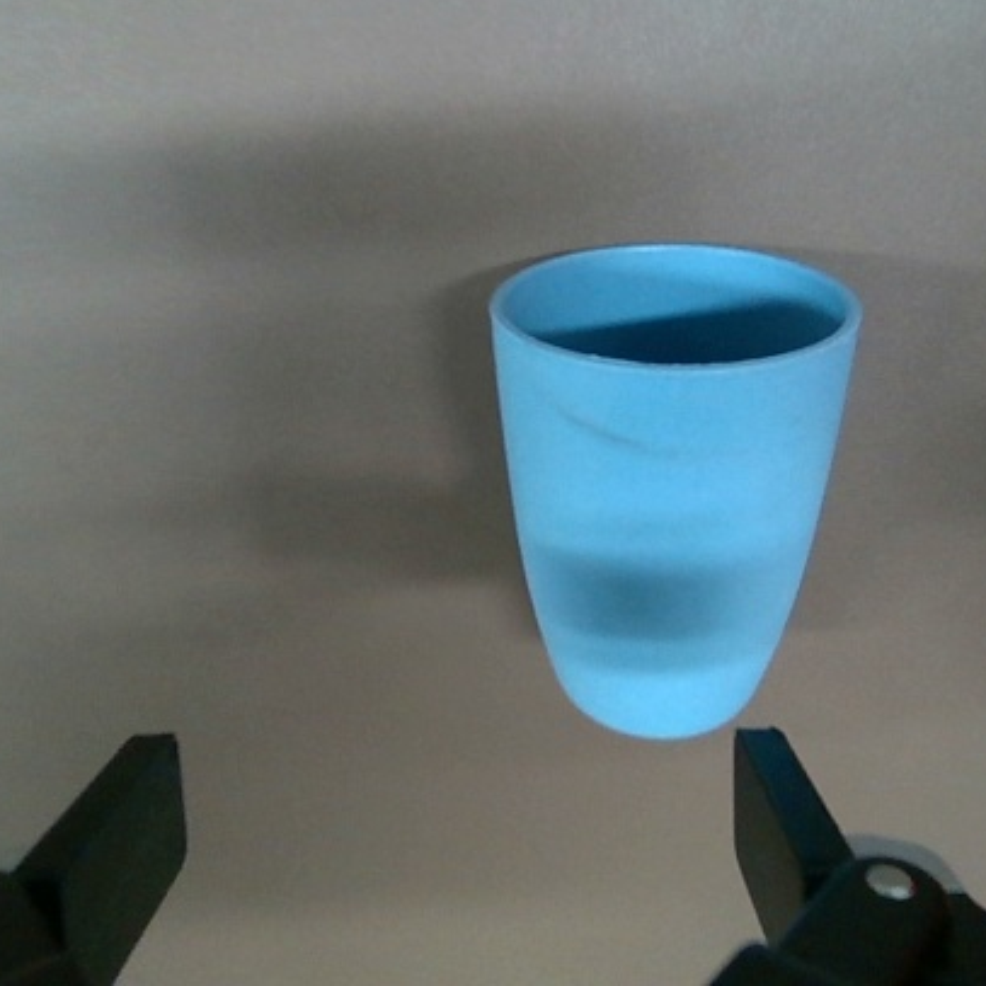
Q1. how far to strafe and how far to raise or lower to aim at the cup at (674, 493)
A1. 0.042 meters right / 0.040 meters up

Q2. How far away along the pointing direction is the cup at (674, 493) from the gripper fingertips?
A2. around 0.028 meters

